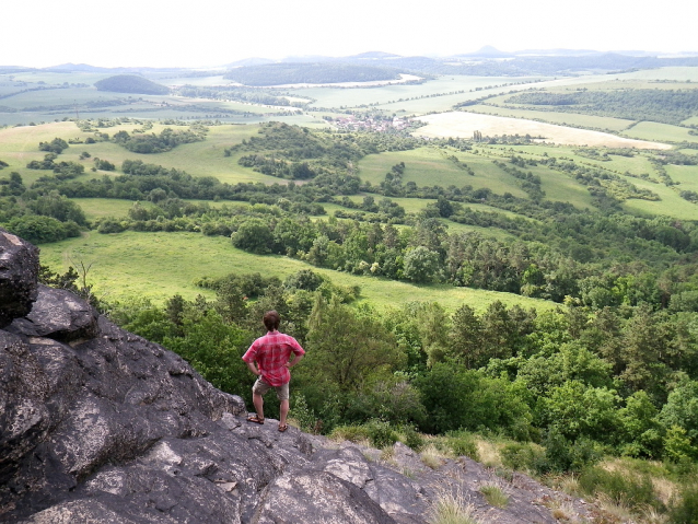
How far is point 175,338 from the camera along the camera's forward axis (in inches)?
1210

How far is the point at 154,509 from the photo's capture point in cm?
800

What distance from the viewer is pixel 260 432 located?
13383 millimetres

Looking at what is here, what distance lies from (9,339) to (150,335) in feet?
88.7

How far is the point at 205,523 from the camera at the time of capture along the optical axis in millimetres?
8133

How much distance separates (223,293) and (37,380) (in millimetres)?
51230

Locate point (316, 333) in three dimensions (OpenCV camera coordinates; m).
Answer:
(-2.45, 5.40, 36.47)

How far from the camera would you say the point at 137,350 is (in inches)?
535

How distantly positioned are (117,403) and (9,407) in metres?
3.33

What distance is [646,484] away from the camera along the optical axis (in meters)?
16.1

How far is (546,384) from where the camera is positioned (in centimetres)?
3916

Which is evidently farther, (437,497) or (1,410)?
(437,497)

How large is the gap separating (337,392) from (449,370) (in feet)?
26.4

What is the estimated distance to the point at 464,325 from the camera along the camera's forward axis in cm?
4712

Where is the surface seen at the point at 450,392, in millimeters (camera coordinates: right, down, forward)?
(6382, 8211, 30281)

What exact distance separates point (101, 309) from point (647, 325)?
52760 mm

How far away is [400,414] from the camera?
969 inches

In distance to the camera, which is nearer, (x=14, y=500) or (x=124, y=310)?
(x=14, y=500)

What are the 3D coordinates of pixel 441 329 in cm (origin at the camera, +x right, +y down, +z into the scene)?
(922, 676, 4788)

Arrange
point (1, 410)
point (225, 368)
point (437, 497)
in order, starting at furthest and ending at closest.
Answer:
point (225, 368), point (437, 497), point (1, 410)

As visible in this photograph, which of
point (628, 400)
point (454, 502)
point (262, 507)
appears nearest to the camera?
point (262, 507)

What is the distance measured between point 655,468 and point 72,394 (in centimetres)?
2485

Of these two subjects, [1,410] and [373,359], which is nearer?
[1,410]
